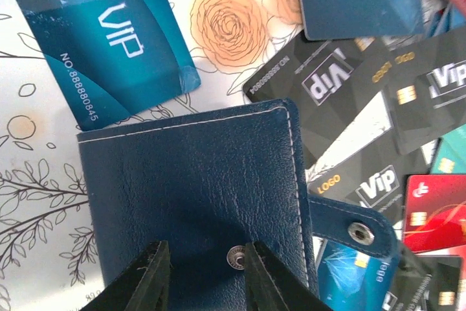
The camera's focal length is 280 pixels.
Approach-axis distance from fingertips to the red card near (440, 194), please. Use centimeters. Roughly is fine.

8 cm

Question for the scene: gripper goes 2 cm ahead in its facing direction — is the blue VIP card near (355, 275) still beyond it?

Yes

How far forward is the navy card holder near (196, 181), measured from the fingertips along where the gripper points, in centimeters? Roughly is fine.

1 cm

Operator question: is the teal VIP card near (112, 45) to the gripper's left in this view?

Yes

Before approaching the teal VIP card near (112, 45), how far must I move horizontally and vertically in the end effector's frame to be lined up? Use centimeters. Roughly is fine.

4 cm to the left, then 6 cm up

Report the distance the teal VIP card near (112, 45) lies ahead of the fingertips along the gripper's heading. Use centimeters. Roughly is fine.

5 cm

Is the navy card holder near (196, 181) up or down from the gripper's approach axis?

Up

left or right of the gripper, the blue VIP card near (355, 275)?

Right

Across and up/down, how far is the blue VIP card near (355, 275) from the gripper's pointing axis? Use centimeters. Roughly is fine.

8 cm to the right, then 6 cm down

